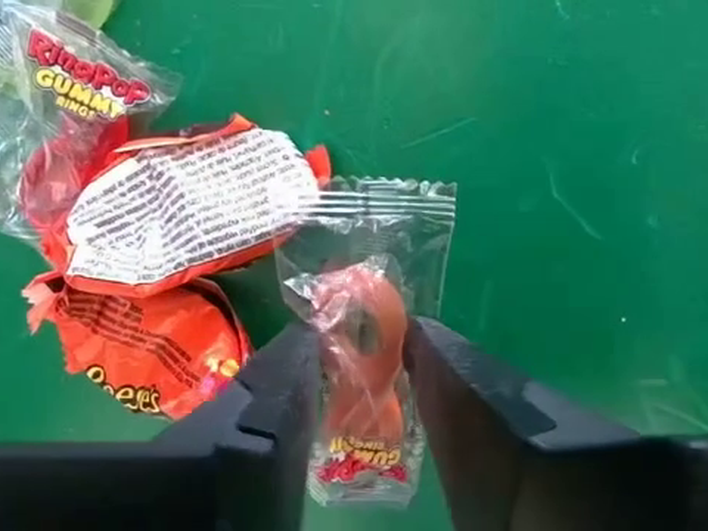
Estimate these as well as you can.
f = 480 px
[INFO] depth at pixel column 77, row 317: 12.0 cm
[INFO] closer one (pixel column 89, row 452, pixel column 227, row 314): pixel column 89, row 452
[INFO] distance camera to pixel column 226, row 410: 6.5 cm
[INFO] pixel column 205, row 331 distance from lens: 11.1 cm
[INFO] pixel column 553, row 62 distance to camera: 9.0 cm
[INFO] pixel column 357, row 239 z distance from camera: 10.2 cm
